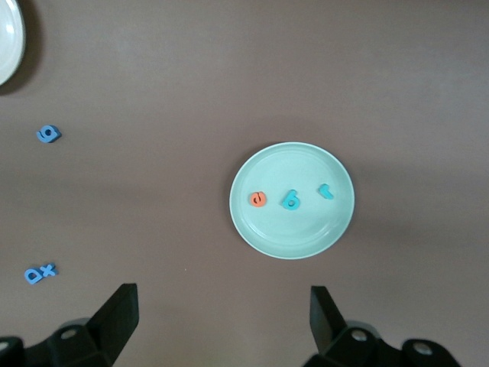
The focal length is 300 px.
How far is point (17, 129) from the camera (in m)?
0.493
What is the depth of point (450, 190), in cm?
47.8
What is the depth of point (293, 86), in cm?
45.0
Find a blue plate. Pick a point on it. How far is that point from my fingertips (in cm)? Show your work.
Where the fingertips would meet: at (226, 292), depth: about 16.4 cm
Blue plate: at (306, 185), depth: about 48.6 cm
Forward = object depth - fingertip depth = 48.6 - 16.4 = 32.2 cm
Right of the fingertips: about 11.0 cm
Down from the fingertips: about -5.9 cm
Distance = sqrt(forward^2 + right^2 + down^2) = sqrt(32.2^2 + 11.0^2 + (-5.9)^2) = 34.5 cm
